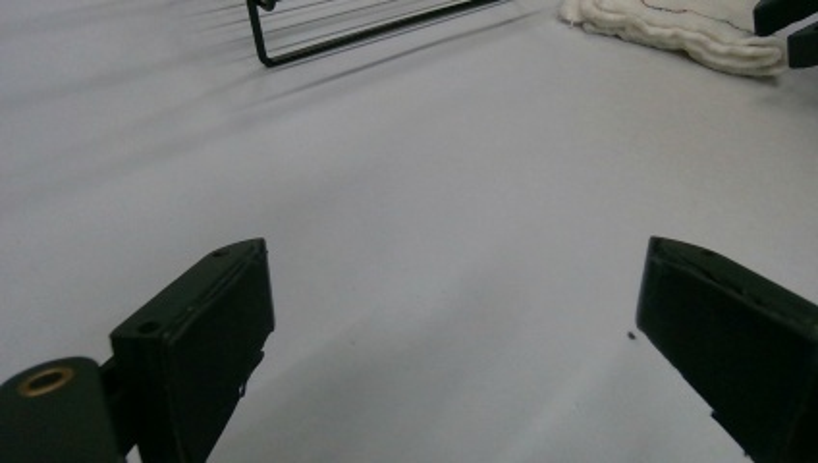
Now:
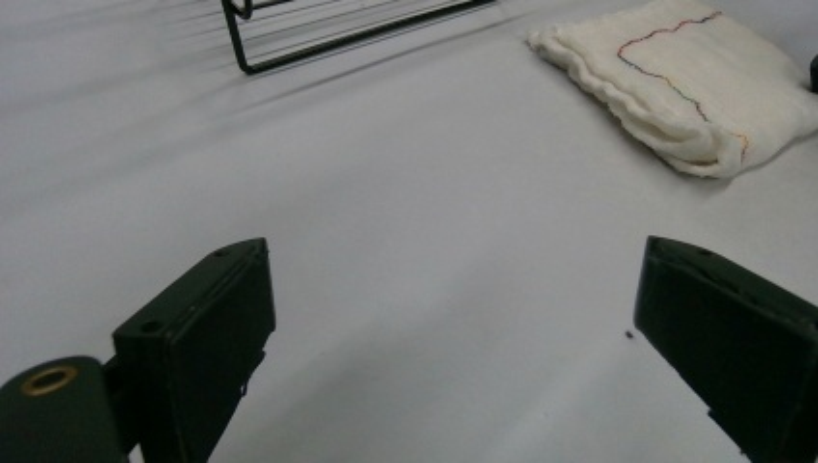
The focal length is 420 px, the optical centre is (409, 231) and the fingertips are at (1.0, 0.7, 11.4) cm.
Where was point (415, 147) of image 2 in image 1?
[436, 140]
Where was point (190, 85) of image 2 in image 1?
[208, 77]
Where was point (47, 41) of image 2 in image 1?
[66, 33]
